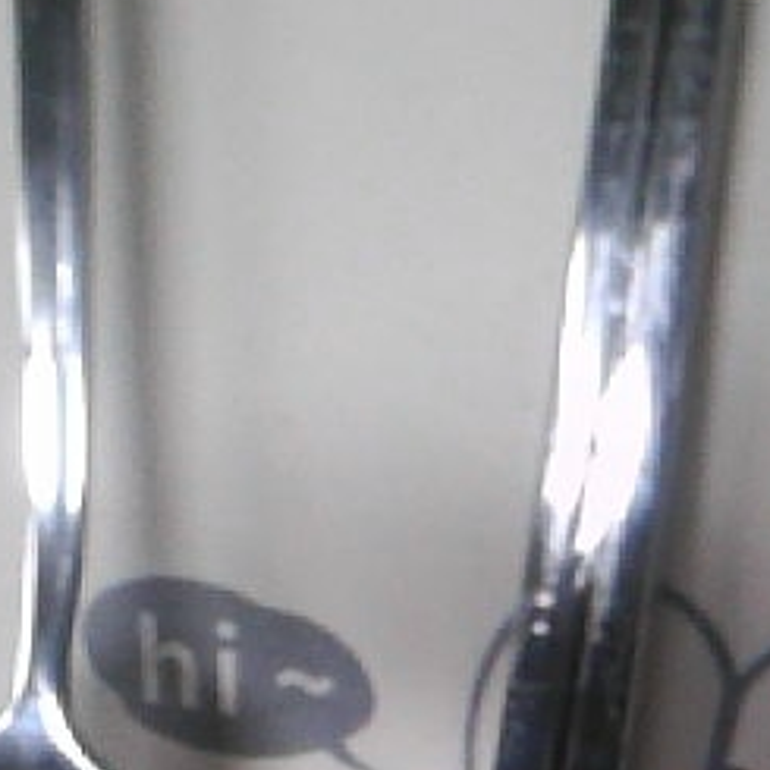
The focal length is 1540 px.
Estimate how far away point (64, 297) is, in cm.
14.9
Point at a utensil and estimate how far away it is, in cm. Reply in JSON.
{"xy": [639, 256], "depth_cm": 13.3}
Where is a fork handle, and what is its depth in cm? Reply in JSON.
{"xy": [61, 130], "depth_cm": 14.3}
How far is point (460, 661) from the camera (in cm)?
14.9
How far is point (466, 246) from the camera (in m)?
0.138
